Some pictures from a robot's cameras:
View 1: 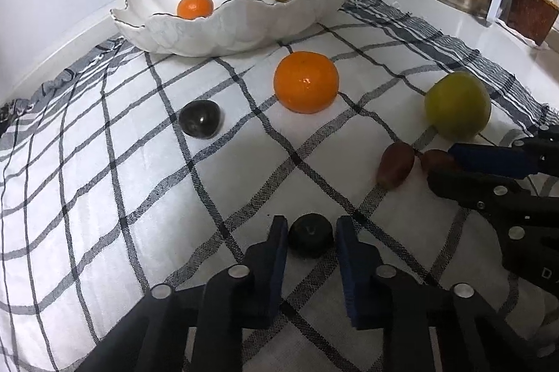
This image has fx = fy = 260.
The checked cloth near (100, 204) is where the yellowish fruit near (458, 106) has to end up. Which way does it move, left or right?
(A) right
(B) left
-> B
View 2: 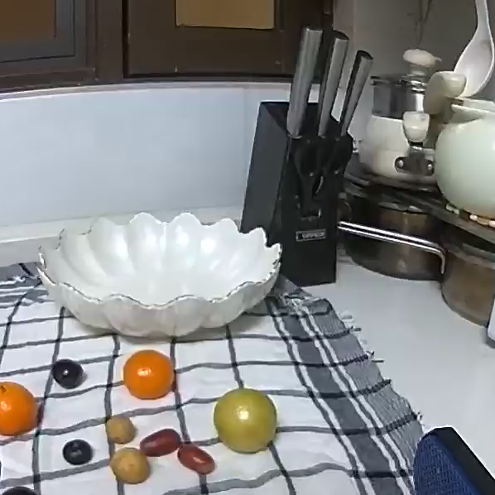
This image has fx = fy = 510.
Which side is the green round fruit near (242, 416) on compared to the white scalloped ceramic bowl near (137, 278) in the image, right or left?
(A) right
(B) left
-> A
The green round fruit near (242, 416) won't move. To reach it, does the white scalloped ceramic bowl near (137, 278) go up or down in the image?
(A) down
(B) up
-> A
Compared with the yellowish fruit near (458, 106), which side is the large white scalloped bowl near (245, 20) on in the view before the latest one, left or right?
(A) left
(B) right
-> A
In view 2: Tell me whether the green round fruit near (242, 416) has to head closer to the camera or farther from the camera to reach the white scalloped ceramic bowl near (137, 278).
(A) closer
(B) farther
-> B
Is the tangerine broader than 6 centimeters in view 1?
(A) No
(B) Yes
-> A
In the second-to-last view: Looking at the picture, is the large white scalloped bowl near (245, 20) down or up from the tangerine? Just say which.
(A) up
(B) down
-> A
